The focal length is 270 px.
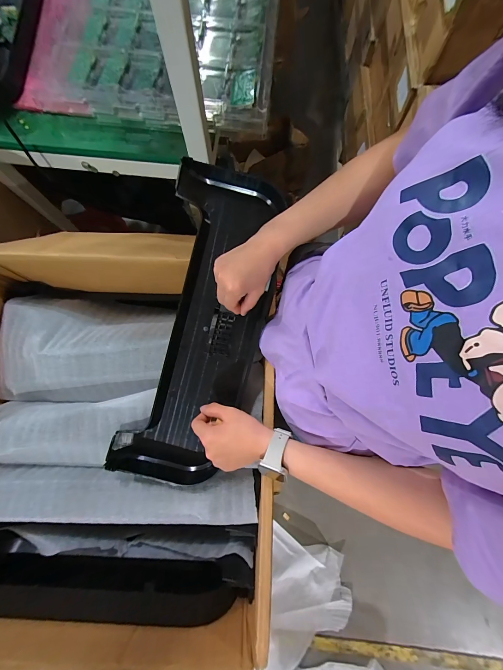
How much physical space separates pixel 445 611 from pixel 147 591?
140.6 cm

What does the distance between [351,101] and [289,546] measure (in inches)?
75.60

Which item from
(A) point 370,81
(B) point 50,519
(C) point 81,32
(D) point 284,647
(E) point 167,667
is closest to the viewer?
(E) point 167,667

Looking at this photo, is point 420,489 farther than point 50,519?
No

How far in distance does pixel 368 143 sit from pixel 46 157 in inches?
43.37

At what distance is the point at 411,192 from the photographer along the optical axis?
178 mm

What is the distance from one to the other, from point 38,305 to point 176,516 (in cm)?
46.6

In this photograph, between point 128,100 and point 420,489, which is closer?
point 420,489

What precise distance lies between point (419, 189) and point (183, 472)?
18.35 inches

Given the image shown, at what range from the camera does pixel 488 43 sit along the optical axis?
64.1 centimetres

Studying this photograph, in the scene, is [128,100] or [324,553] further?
[324,553]

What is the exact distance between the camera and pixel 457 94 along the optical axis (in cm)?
22.4

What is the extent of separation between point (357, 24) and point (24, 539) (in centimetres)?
229.8

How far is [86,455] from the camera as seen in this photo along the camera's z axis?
451mm

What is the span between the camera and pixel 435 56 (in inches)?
27.17

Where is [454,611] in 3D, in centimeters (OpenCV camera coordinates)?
(83.0, 113.1, 108.9)

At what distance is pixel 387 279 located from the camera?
0.636 feet

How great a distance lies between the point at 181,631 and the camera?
37.5 cm

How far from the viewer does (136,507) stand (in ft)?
1.379

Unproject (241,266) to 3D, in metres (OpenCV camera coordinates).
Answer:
(-0.014, -0.091, 0.354)

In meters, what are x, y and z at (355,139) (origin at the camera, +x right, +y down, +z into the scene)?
(0.454, -0.853, 1.165)

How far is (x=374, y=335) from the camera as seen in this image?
0.679 ft

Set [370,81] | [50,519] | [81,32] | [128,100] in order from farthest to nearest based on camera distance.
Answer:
[370,81], [81,32], [128,100], [50,519]
